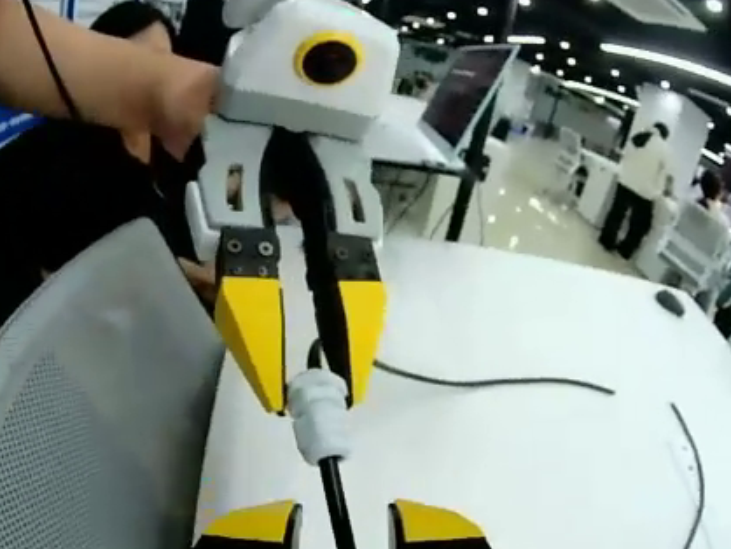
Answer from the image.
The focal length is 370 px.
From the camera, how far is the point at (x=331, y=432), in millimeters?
110 millimeters

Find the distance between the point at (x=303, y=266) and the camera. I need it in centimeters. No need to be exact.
53 centimeters

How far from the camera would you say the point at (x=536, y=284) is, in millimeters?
622 millimeters

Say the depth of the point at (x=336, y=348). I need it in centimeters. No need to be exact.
14 centimeters

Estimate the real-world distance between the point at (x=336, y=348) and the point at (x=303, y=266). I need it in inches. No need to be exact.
16 inches

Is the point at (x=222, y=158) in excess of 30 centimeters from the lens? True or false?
false

